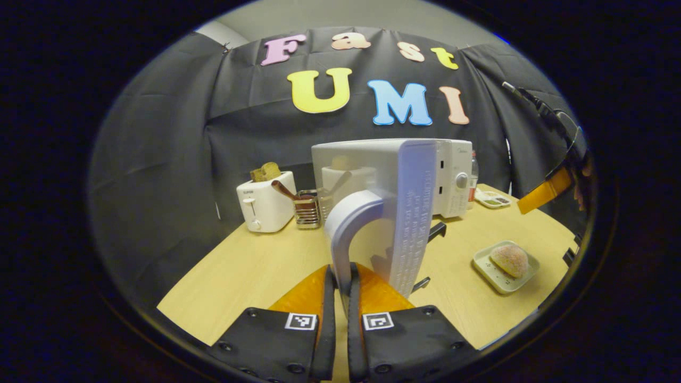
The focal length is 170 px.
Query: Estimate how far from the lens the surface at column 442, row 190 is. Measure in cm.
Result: roughly 44.5 cm
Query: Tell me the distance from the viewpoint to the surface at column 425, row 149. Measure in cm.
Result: roughly 8.6 cm
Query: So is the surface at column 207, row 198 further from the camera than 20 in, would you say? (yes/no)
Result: yes
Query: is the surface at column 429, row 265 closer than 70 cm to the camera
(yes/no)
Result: yes
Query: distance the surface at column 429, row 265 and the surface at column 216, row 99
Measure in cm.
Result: roughly 130.6 cm
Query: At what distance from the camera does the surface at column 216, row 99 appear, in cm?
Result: roughly 65.9 cm
